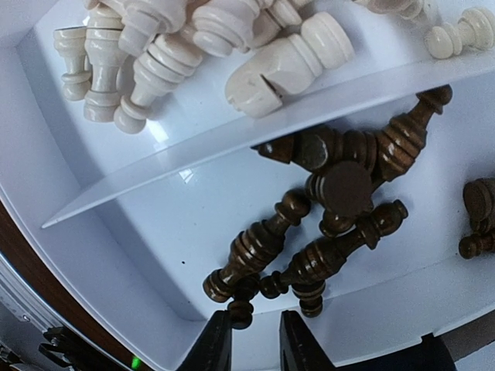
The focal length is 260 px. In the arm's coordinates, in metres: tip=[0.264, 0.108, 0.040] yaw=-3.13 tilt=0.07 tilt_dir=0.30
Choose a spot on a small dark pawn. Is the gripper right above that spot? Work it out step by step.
Small dark pawn: pixel (241, 309)
Going straight down, the gripper lands at: (258, 292)
Error right in the picture ≈ -0.006 m
Error up in the picture ≈ -0.002 m
Picture right, in the arm's axes = (cos(yaw), sin(yaw)) = (cos(-3.13), sin(-3.13)) = (-1.000, -0.012)
Picture up, in the arm's axes = (-sin(yaw), cos(yaw)) = (0.012, -1.000)
Move = error right × picture right + error up × picture up = -0.006 × (-1.000, -0.012) + (-0.002) × (0.012, -1.000) = (0.006, 0.002) m
New position = tip + move = (0.264, 0.108) + (0.006, 0.002) = (0.270, 0.110) m
Length of the move = √(0.006² + 0.002²) = 0.006 m
Lined up (within 0.02 m)? 0.006 < 0.02, so yes
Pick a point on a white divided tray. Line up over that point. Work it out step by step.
White divided tray: pixel (134, 256)
Going straight down, the gripper lands at: (258, 292)
Error right in the picture ≈ -0.063 m
Error up in the picture ≈ 0.005 m
Picture right, in the arm's axes = (cos(yaw), sin(yaw)) = (cos(-3.13), sin(-3.13)) = (-1.000, -0.012)
Picture up, in the arm's axes = (-sin(yaw), cos(yaw)) = (0.012, -1.000)
Move = error right × picture right + error up × picture up = -0.063 × (-1.000, -0.012) + 0.005 × (0.012, -1.000) = (0.063, -0.004) m
New position = tip + move = (0.264, 0.108) + (0.063, -0.004) = (0.327, 0.104) m
Length of the move = √(0.063² + (-0.004)²) = 0.063 m
Already lined up (within 0.02 m)? 0.063 ≥ 0.02, so no
